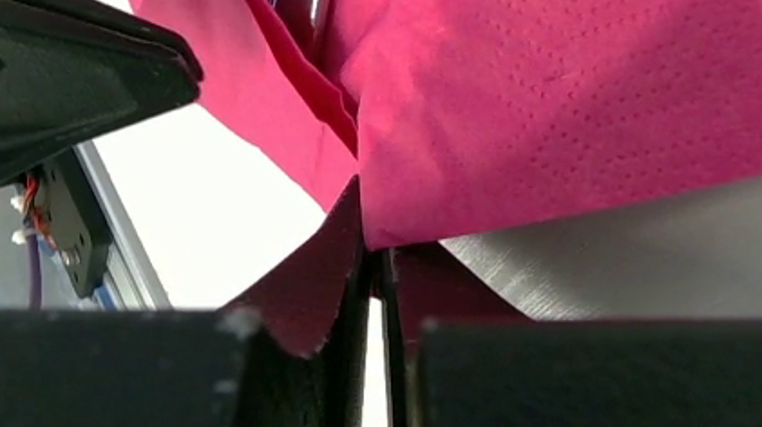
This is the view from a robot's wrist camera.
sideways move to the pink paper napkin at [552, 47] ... 26 mm to the right
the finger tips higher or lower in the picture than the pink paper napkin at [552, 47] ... lower
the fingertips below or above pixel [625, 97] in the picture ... below
